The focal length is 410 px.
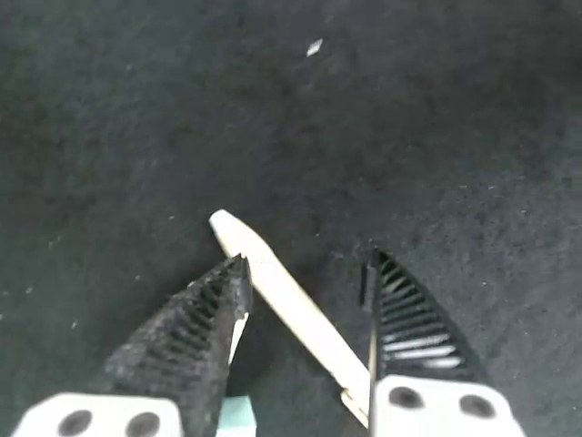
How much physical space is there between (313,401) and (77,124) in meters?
0.13

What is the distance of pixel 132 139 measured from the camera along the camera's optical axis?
125 mm

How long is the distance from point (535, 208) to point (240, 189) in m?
0.12

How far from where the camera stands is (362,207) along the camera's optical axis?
14.6 cm

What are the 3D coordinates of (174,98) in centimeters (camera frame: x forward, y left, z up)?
(12.5, 3.4, 3.5)

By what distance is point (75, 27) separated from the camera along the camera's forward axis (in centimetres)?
11.5

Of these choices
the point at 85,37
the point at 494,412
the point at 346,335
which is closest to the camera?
the point at 494,412

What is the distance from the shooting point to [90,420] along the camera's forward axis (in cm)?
7.3

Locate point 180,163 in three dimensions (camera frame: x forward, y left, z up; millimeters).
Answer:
(129, 33, 16)

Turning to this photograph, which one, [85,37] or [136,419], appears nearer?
[136,419]

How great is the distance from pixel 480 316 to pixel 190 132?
137 millimetres

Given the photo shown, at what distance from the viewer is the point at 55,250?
12.8cm

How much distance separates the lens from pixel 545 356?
7.37 inches

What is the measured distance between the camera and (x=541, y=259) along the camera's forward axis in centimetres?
17.1

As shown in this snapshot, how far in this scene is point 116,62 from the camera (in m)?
0.12

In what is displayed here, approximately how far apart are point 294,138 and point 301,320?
0.07 meters

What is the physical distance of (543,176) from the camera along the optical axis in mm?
161

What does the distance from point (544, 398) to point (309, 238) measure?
0.482 ft

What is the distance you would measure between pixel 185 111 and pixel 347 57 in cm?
5.4

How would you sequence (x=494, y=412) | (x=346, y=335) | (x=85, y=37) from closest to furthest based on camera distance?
(x=494, y=412) → (x=85, y=37) → (x=346, y=335)

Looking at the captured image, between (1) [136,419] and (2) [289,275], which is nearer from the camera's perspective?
(1) [136,419]

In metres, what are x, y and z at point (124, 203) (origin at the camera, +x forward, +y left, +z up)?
(0.128, 0.050, 0.003)

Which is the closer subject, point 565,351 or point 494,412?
point 494,412
